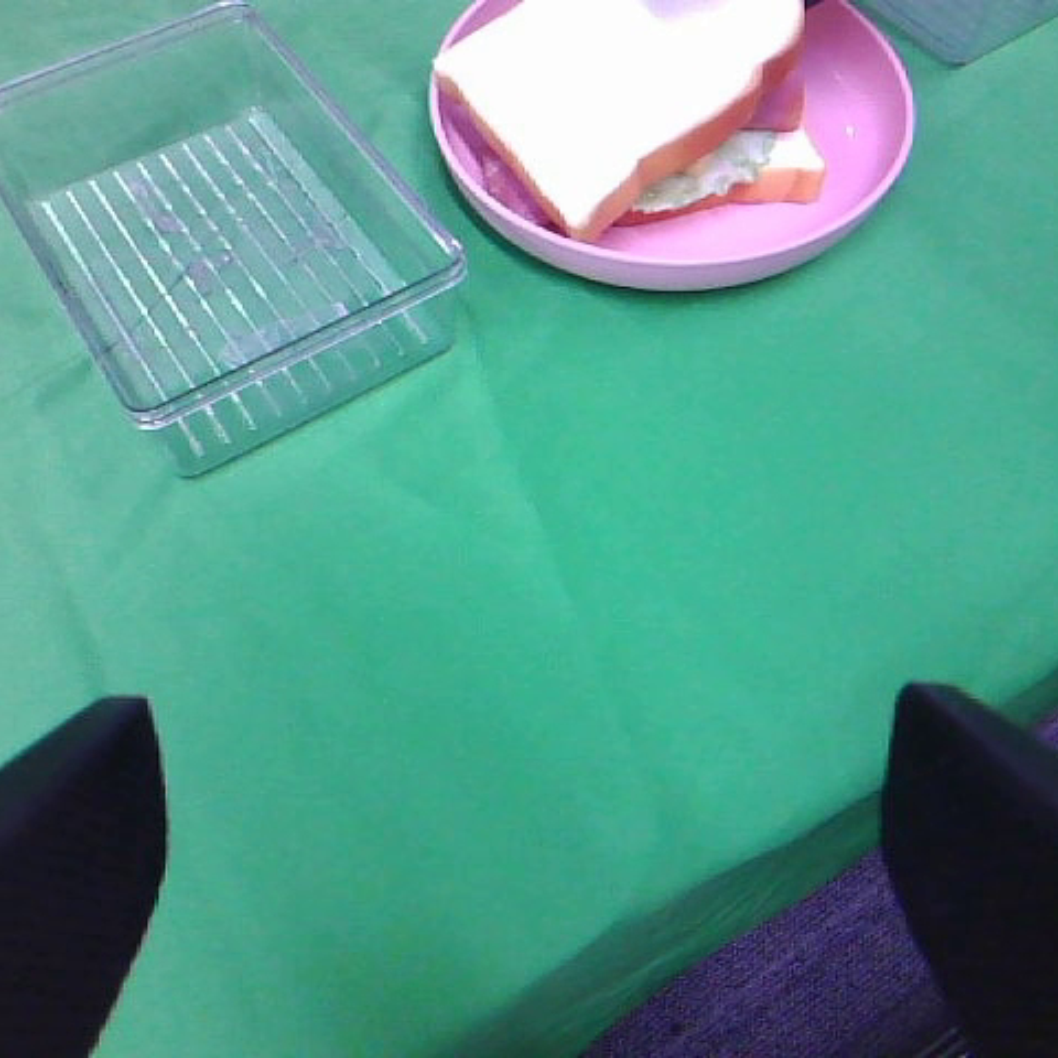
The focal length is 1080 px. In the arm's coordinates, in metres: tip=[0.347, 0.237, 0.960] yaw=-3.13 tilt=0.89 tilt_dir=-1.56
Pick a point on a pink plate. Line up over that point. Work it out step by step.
Pink plate: pixel (860, 115)
Where the gripper would land: (502, 985)
Gap right in the picture: about 0.158 m
Gap up in the picture: about 0.358 m
Picture right, in the arm's axes = (cos(yaw), sin(yaw)) = (cos(-3.13), sin(-3.13)) = (-1.000, -0.012)
Picture up, in the arm's axes = (-sin(yaw), cos(yaw)) = (0.012, -1.000)
Move = gap right * picture right + gap up * picture up = 0.158 * (-1.000, -0.012) + 0.358 * (0.012, -1.000) = (-0.154, -0.360) m
Target = tip + move = (0.347, 0.237) + (-0.154, -0.360) = (0.193, -0.123) m
Distance to move = sqrt((-0.154)^2 + (-0.360)^2) = 0.392 m
Lined up to begin with (within 0.02 m)? 0.392 >= 0.02, so no
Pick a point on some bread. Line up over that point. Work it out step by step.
Bread: pixel (596, 98)
Where the gripper would land: (502, 985)
Gap right in the picture: about 0.036 m
Gap up in the picture: about 0.342 m
Picture right, in the arm's axes = (cos(yaw), sin(yaw)) = (cos(-3.13), sin(-3.13)) = (-1.000, -0.012)
Picture up, in the arm's axes = (-sin(yaw), cos(yaw)) = (0.012, -1.000)
Move = gap right * picture right + gap up * picture up = 0.036 * (-1.000, -0.012) + 0.342 * (0.012, -1.000) = (-0.032, -0.342) m
Target = tip + move = (0.347, 0.237) + (-0.032, -0.342) = (0.315, -0.105) m
Distance to move = sqrt((-0.032)^2 + (-0.342)^2) = 0.343 m
Lined up to begin with (within 0.02 m)? 0.343 >= 0.02, so no
